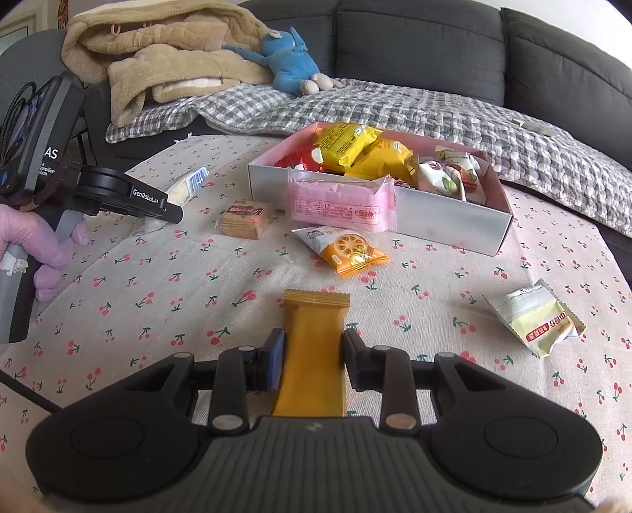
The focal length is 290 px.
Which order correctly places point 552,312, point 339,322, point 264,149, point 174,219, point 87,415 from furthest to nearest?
point 264,149 > point 174,219 > point 552,312 > point 339,322 > point 87,415

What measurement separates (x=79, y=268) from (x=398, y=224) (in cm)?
32.5

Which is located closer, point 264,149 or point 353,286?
point 353,286

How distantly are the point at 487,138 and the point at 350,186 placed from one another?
1.002 feet

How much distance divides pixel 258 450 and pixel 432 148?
416 mm

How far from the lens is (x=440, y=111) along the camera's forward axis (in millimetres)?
423

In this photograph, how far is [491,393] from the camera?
0.195ft

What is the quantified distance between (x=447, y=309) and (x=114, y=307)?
259 mm

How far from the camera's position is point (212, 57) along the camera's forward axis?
668mm

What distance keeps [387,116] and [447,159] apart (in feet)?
0.578

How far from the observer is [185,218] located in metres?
0.302

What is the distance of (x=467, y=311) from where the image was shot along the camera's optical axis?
0.621 feet

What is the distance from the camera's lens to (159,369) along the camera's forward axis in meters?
0.076

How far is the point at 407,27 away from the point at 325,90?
411 mm

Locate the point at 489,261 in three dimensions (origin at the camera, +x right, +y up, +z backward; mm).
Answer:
(159, 6, -230)

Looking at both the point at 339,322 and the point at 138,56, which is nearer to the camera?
the point at 339,322

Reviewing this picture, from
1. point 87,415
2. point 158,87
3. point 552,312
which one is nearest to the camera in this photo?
point 87,415

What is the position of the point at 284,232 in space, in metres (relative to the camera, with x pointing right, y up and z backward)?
(-0.026, 0.034, -0.270)

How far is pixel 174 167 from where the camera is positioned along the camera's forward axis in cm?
41.8

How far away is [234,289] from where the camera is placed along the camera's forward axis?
0.216 metres

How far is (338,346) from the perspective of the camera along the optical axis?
12.8cm

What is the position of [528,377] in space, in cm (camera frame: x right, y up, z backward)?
(14.0, -7.1, -14.4)
